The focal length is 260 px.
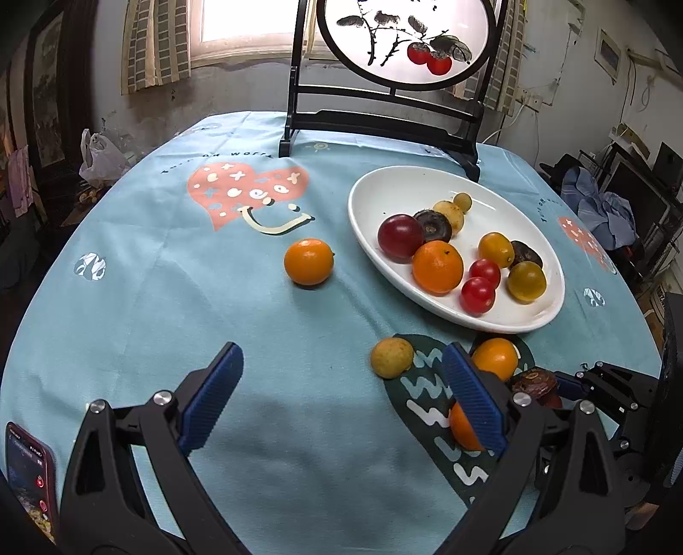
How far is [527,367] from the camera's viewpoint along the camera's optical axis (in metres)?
0.176

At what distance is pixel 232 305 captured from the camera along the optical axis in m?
0.186

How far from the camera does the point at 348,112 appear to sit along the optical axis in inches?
15.95

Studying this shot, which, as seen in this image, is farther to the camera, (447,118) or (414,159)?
(447,118)

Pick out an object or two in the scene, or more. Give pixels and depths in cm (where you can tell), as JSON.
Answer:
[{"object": "phone", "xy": [30, 469]}, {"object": "round painted screen", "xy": [404, 38]}, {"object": "small orange", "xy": [307, 261], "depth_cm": 19.5}, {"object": "yellow-orange fruit", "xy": [495, 357], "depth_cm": 15.3}, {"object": "white plate", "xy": [366, 222], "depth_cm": 25.7}, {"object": "brown wrinkled fruit", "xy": [533, 382], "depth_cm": 14.0}]

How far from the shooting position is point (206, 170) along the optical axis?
0.296 metres

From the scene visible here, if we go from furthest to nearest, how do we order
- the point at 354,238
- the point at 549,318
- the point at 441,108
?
the point at 441,108 → the point at 354,238 → the point at 549,318

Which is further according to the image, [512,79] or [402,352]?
[512,79]

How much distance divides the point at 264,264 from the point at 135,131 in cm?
129.9

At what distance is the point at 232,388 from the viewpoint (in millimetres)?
98

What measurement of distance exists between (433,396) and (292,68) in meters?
0.466

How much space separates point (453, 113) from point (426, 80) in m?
0.087

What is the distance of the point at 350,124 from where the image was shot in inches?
16.44

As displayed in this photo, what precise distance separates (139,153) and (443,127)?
136.0 cm

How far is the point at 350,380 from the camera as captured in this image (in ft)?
0.534

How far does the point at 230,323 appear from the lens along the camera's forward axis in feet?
0.576

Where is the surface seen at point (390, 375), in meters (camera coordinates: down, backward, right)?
(0.068, -0.159, 0.032)

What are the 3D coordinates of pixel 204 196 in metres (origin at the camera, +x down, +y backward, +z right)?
(-0.086, -0.266, -0.159)
